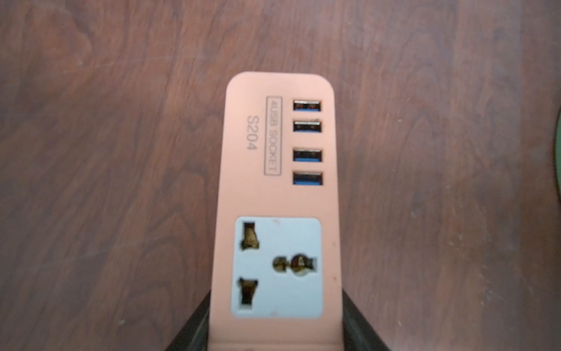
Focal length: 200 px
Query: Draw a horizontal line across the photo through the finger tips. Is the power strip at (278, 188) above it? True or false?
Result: true
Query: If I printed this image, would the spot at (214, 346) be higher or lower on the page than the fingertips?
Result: lower
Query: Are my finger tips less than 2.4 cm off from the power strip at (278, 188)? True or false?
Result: false
